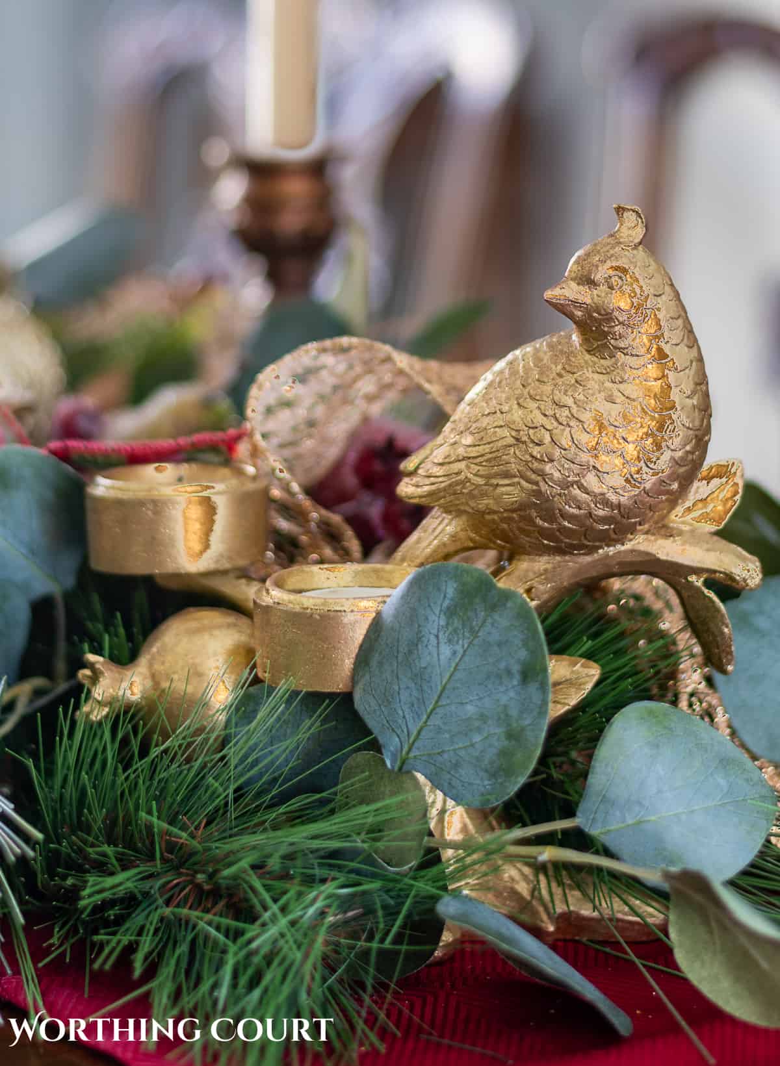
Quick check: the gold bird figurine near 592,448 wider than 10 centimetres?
No
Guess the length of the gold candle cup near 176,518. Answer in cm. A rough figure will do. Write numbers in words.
Five centimetres
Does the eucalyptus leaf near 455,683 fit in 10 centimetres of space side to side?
Yes
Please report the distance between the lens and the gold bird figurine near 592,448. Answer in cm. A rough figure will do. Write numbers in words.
Forty-five centimetres
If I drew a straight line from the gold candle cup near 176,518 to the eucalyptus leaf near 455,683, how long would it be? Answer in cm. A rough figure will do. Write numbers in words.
Eleven centimetres
